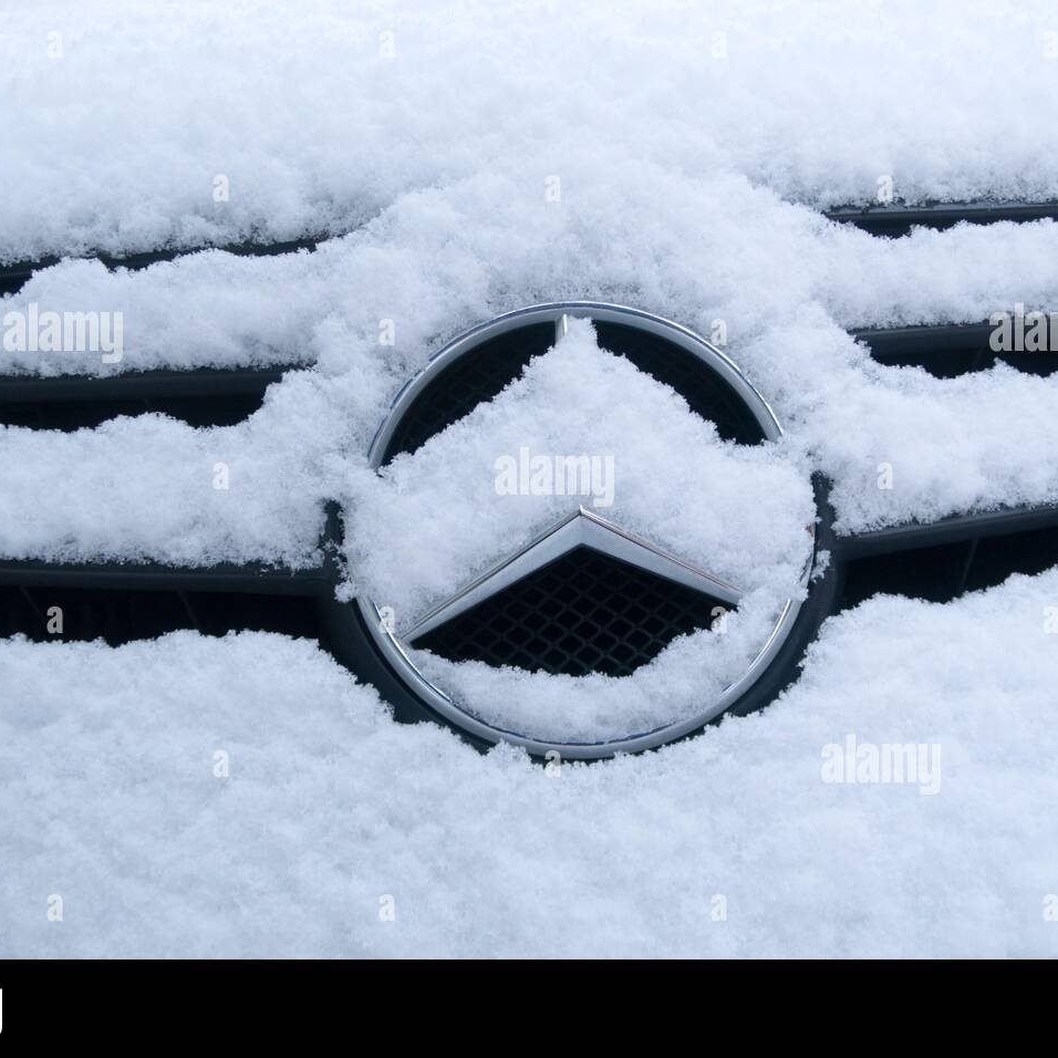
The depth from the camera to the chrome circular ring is 52.7 cm.
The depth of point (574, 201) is 54.3 cm.
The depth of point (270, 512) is 52.3 cm.
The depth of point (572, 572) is 51.6 cm.
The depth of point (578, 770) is 49.7 cm.
